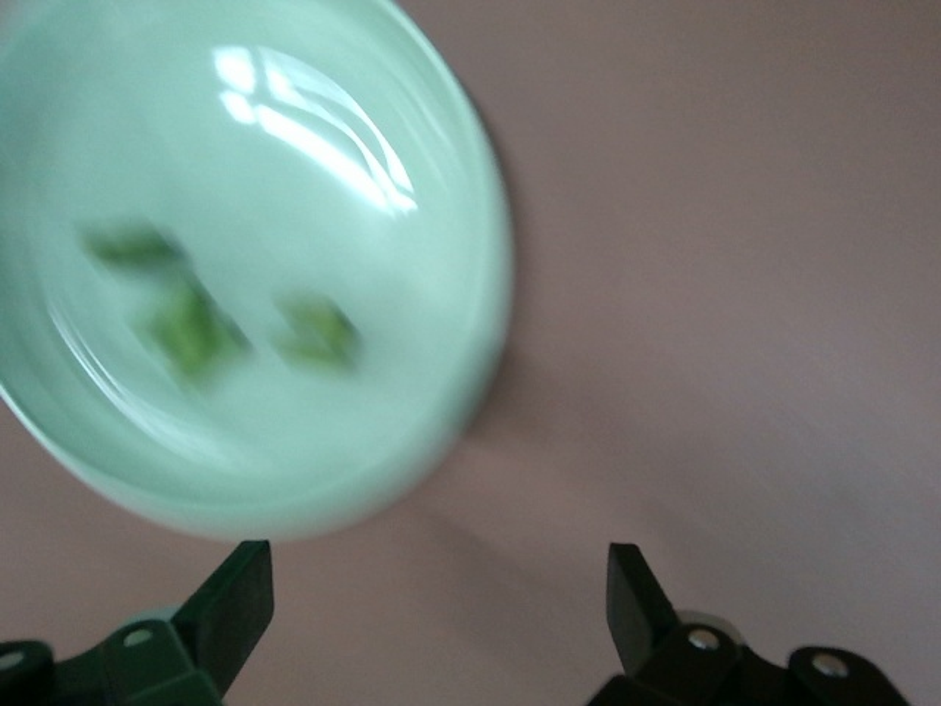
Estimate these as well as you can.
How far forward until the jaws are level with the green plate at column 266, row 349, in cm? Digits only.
5.9
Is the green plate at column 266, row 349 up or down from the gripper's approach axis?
up
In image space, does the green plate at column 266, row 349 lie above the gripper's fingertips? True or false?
True.
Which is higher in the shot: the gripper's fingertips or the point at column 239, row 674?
The gripper's fingertips.
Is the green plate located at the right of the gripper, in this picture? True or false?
False.
